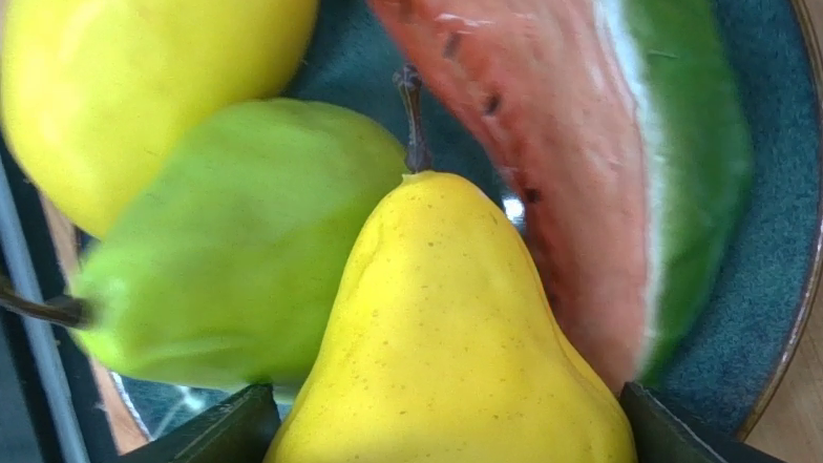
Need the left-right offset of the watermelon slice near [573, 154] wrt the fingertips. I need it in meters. 0.026 meters to the right
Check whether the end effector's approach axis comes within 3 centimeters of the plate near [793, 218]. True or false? false
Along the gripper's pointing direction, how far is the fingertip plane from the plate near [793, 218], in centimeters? 2.5 centimeters
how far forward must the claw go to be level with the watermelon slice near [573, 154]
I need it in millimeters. 31 millimeters
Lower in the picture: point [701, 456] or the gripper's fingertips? point [701, 456]
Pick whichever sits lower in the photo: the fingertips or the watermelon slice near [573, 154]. the fingertips
